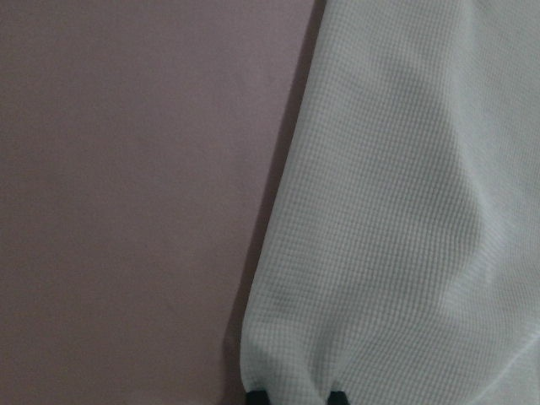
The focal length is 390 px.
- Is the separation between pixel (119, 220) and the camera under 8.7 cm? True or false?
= False
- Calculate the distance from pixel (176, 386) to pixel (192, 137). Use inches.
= 3.7
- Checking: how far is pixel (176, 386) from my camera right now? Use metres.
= 0.146
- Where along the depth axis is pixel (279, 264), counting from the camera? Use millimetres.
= 157
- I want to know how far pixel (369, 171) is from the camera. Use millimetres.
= 173
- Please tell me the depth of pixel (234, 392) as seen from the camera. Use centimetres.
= 15.4
